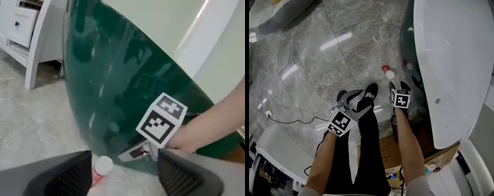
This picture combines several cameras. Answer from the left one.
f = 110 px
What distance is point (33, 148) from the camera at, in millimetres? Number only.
419
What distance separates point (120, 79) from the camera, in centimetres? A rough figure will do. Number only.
29
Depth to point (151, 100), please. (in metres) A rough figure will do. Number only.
0.31
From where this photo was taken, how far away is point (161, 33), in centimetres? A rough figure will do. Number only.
94
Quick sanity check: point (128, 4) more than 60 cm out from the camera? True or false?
true
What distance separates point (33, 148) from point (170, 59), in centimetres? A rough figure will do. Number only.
63
